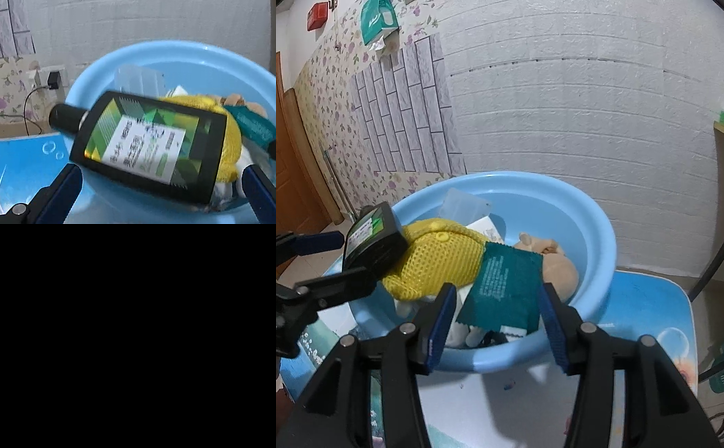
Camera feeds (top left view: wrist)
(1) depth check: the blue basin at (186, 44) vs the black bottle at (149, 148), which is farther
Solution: Probably the blue basin.
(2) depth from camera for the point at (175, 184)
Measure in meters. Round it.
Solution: 0.10 m or so.
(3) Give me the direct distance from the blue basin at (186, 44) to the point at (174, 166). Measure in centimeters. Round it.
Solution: 22 cm or so.
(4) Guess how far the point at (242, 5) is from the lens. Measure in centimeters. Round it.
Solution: 63 cm from the camera.
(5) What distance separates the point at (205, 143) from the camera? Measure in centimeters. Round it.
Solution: That's 11 cm.
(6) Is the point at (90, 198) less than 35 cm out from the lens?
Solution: yes
